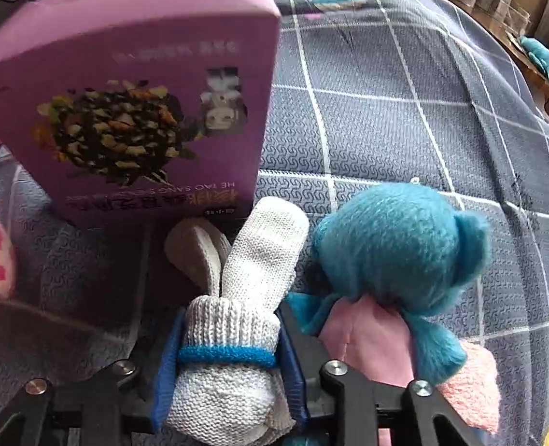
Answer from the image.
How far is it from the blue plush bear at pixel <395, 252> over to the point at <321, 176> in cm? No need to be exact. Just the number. 9
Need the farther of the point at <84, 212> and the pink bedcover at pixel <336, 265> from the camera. no pink bedcover in view
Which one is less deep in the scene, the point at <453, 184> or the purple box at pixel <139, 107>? purple box at pixel <139, 107>
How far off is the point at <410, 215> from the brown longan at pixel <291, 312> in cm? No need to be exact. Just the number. not in frame
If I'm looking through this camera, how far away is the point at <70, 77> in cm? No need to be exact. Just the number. 6
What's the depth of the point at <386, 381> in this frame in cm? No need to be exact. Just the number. 9
